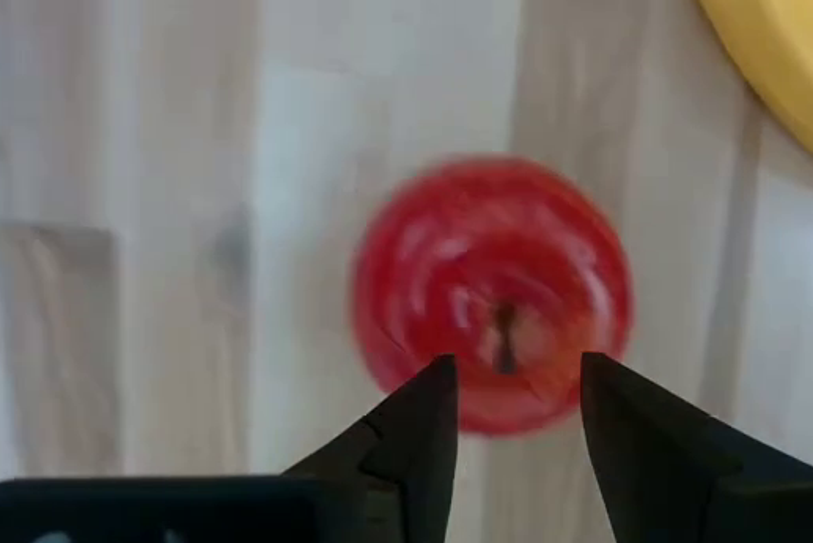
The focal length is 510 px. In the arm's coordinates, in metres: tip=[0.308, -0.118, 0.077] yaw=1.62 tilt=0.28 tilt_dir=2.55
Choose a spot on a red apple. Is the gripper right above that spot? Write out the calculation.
Red apple: pixel (491, 291)
Where the gripper would land: (499, 354)
Gap right in the picture ≈ -0.001 m
Gap up in the picture ≈ 0.016 m
Picture right, in the arm's axes = (cos(yaw), sin(yaw)) = (cos(1.62), sin(1.62)) = (-0.049, 0.999)
Picture up, in the arm's axes = (-sin(yaw), cos(yaw)) = (-0.999, -0.049)
Move = gap right × picture right + gap up × picture up = -0.001 × (-0.049, 0.999) + 0.016 × (-0.999, -0.049) = (-0.016, -0.002) m
New position = tip + move = (0.308, -0.118) + (-0.016, -0.002) = (0.292, -0.120) m
Length of the move = √((-0.016)² + (-0.002)²) = 0.016 m
Lined up (within 0.02 m)? 0.016 < 0.02, so yes
